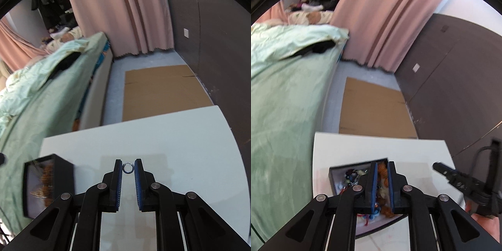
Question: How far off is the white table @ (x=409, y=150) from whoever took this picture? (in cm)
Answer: ~32 cm.

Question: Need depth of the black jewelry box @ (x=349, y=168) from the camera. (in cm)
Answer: ~19 cm.

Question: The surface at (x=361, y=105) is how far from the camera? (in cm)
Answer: ~101 cm.

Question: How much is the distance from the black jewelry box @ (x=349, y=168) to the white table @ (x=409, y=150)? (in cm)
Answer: ~19 cm.

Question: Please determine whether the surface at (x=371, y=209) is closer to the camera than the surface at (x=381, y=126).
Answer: Yes.

